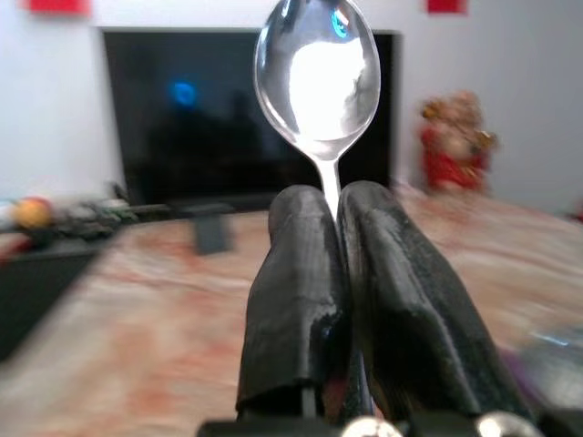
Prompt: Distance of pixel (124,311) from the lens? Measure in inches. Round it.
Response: 18 in

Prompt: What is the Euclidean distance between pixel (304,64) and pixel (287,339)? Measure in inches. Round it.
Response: 3 in

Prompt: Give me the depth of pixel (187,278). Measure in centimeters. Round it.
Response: 55 cm

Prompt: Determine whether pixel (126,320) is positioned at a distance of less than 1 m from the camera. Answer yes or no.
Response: yes

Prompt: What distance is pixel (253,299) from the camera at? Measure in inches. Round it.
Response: 3 in

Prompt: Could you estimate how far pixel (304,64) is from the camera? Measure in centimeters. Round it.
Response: 11 cm

